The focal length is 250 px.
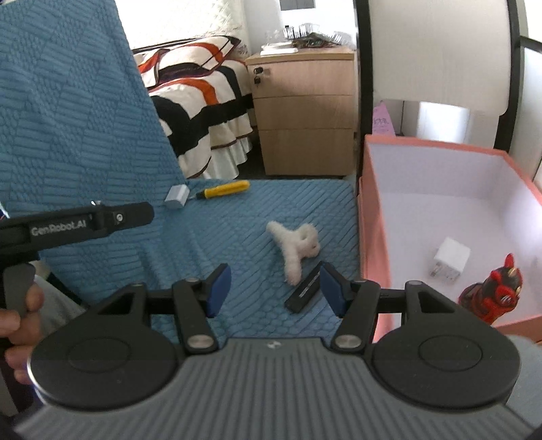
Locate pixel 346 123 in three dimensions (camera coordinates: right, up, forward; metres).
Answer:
(0.289, 0.339, 0.944)

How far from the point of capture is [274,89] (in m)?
0.900

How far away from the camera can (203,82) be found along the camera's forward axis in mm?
745

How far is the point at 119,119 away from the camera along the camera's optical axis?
0.369 metres

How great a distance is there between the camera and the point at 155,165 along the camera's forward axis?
18.29 inches

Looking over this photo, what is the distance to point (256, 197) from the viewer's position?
484 mm

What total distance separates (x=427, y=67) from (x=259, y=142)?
35.79 inches

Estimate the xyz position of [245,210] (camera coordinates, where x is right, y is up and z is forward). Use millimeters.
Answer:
(-54, -4, 464)

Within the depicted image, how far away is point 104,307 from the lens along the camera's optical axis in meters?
0.065

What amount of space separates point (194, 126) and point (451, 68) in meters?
0.635

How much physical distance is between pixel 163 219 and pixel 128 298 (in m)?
0.438

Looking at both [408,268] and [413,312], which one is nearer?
[413,312]

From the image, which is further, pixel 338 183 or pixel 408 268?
pixel 338 183

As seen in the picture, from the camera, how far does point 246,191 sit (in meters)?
0.505

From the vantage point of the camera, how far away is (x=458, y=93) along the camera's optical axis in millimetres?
320

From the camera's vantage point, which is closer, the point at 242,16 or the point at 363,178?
the point at 363,178

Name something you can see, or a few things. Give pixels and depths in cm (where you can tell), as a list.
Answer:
- flat black bar (303, 294): 30.2 cm
- yellow utility knife (224, 190): 49.6 cm
- red figurine (491, 291)
- pink box (369, 217)
- small grey block (177, 196): 48.6 cm
- white charger (451, 262): 27.6 cm

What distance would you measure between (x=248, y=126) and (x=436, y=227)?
0.780m
